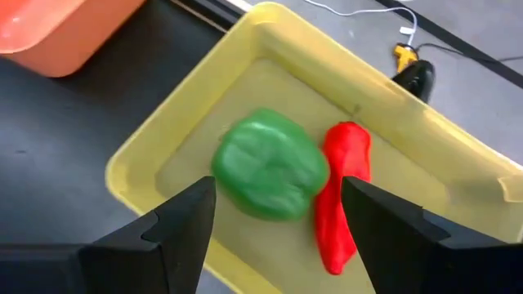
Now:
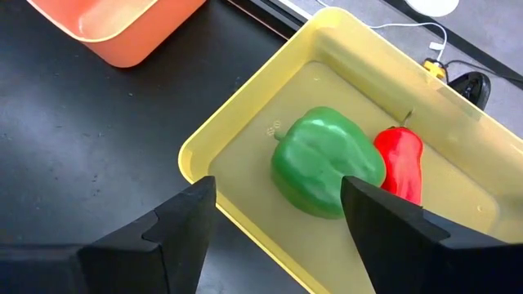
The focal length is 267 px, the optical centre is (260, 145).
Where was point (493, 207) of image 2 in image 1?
[443, 192]
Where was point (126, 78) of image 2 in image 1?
[64, 88]
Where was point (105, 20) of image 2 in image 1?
[36, 26]
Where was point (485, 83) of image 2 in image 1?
[429, 72]
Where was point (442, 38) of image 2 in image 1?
[412, 23]
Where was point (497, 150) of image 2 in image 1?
[441, 139]
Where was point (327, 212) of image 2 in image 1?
[271, 216]
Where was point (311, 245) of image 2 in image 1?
[266, 247]
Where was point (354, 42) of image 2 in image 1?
[296, 38]
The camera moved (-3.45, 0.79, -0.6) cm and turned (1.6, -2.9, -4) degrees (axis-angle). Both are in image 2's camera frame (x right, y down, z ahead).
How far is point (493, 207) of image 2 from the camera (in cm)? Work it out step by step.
Same point in image 1: (443, 192)
Lens distortion: small
With the camera's turn undone = (443, 192) rotated by (-1.6, 2.9, 4) degrees = (461, 215)
Shift in x = 461 − 493 = -32 px
Pixels from centre = 461 − 260 = 201 px
Depth = (focal length × move right − pixels from centre × move ahead) / shift = (267 × (-3.45) − 201 × (-0.6)) / (-32) = (-921.15 − (-120.6)) / (-32) = -800.55 / (-32) = 25.0 cm
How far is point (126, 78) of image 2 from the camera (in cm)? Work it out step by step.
Same point in image 1: (64, 88)
Lens distortion: small
With the camera's turn undone = (64, 88) rotated by (-1.6, 2.9, 4) degrees = (89, 85)
Shift in x = 89 − 126 = -37 px
Pixels from centre = 89 − 260 = -171 px
Depth = (focal length × move right − pixels from centre × move ahead) / shift = (267 × (-3.45) − (-171) × (-0.6)) / (-37) = (-921.15 − 102.6) / (-37) = -1023.75 / (-37) = 27.7 cm
